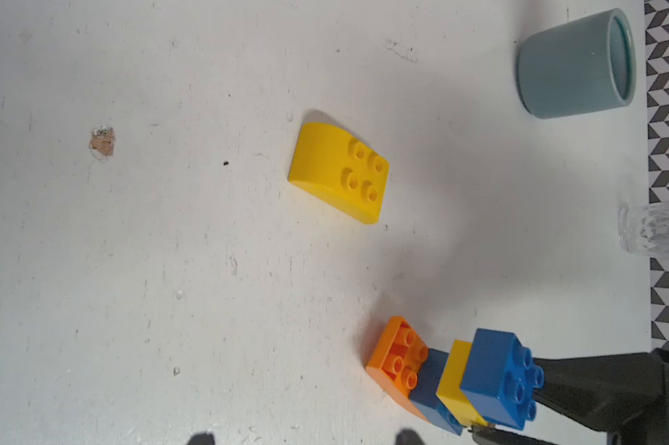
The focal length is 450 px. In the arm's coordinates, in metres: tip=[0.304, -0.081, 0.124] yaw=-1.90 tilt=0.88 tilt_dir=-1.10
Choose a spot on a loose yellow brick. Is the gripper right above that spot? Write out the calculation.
Loose yellow brick: at (337, 175)
Where the gripper would land: (98, 346)
Error right in the picture ≈ 0.115 m
Error up in the picture ≈ 0.070 m
Picture right, in the arm's axes = (cos(yaw), sin(yaw)) = (cos(-1.90), sin(-1.90)) = (-0.323, -0.946)
Picture up, in the arm's axes = (-sin(yaw), cos(yaw)) = (0.946, -0.323)
Move = error right * picture right + error up * picture up = 0.115 * (-0.323, -0.946) + 0.070 * (0.946, -0.323) = (0.029, -0.131) m
Target = tip + move = (0.304, -0.081) + (0.029, -0.131) = (0.333, -0.212) m
Length of the move = sqrt(0.029^2 + (-0.131)^2) = 0.134 m
Lined up (within 0.02 m)? 0.134 >= 0.02, so no
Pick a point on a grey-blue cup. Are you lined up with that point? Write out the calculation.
Grey-blue cup: at (576, 74)
Where the gripper would land: (98, 346)
Error right in the picture ≈ 0.365 m
Error up in the picture ≈ 0.168 m
Picture right, in the arm's axes = (cos(yaw), sin(yaw)) = (cos(-1.90), sin(-1.90)) = (-0.323, -0.946)
Picture up, in the arm's axes = (-sin(yaw), cos(yaw)) = (0.946, -0.323)
Move = error right * picture right + error up * picture up = 0.365 * (-0.323, -0.946) + 0.168 * (0.946, -0.323) = (0.041, -0.400) m
Target = tip + move = (0.304, -0.081) + (0.041, -0.400) = (0.345, -0.481) m
Length of the move = sqrt(0.041^2 + (-0.400)^2) = 0.402 m
Lined up (within 0.02 m)? 0.402 >= 0.02, so no
